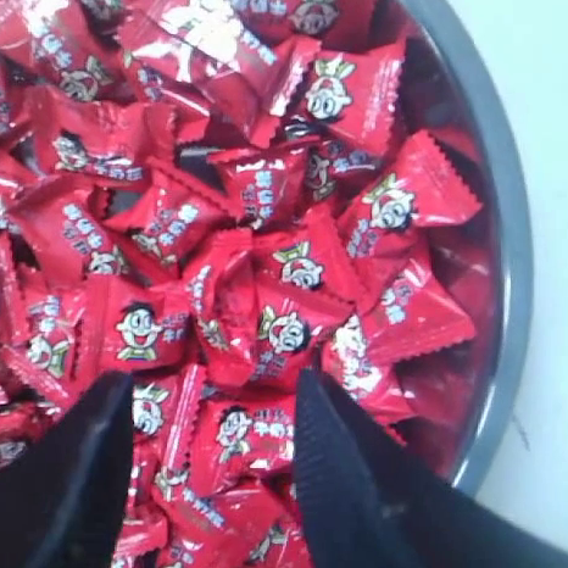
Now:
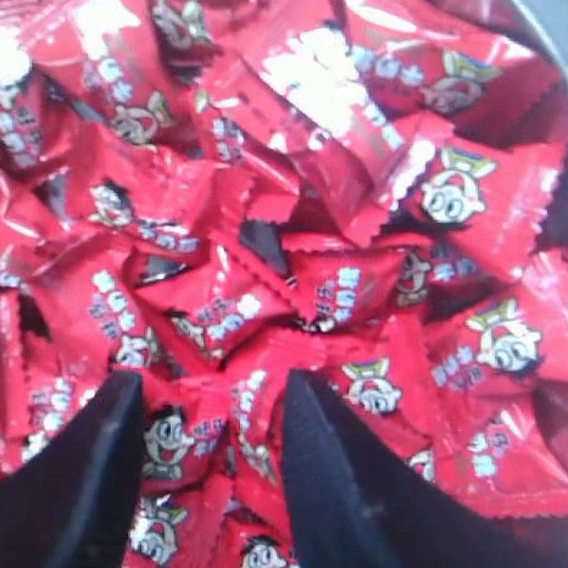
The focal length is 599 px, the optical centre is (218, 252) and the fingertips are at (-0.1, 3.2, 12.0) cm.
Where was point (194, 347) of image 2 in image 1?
[154, 258]
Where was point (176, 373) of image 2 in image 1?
[144, 283]
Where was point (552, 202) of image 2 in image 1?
[400, 86]
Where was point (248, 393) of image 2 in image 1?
[198, 283]
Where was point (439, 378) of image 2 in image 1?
[351, 251]
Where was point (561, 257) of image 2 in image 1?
[427, 135]
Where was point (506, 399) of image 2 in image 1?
[402, 255]
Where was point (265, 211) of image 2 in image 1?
[187, 135]
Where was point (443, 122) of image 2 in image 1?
[312, 41]
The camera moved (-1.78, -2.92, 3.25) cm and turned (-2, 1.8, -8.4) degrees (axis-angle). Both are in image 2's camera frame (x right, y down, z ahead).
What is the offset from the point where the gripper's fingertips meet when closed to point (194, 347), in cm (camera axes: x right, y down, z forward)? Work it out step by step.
In image 1: (154, 258)
Lens distortion: small
Without the rotation = (154, 258) rotated by (2, -1.8, 8.4) degrees = (136, 226)
Disparity in y = 226 - 347 = -121 px
Pixels from centre = 226 - 252 = -26 px
Depth = (focal length * move down - pixels from centre * move ahead) / disparity = (599 * (-2.92) - (-26) * 3.25) / (-121) = (-1749.08 - (-84.5)) / (-121) = -1664.58 / (-121) = 13.8 cm
Right of the camera = (x - centre x) * depth / focal length = (194 - 218) * 13.8 / 599 = -0.6 cm
Down from the camera = (y - centre y) * depth / focal length = (347 - 252) * 13.8 / 599 = 2.2 cm
Offset = (right, down, depth) - fingertips = (-0.6, 2.2, 13.8) - (-0.1, 3.2, 12.0) = (-0.5, -1.0, 1.8) cm
Between the fingers? no
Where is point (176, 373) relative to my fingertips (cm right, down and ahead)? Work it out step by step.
In image 1: (144, 283)
Lens distortion: small
Without the rotation = (144, 283) rotated by (2, -1.8, 8.4) degrees = (123, 250)
Disparity in y = 250 - 373 = -123 px
Pixels from centre = 250 - 252 = -2 px
Depth = (focal length * move down - pixels from centre * move ahead) / disparity = (599 * (-2.92) - (-2) * 3.25) / (-123) = (-1749.08 - (-6.5)) / (-123) = -1742.58 / (-123) = 14.2 cm
Right of the camera = (x - centre x) * depth / focal length = (176 - 218) * 14.2 / 599 = -1.0 cm
Down from the camera = (y - centre y) * depth / focal length = (373 - 252) * 14.2 / 599 = 2.9 cm
Offset = (right, down, depth) - fingertips = (-1.0, 2.9, 14.2) - (-0.1, 3.2, 12.0) = (-0.9, -0.3, 2.2) cm
Between the fingers? no
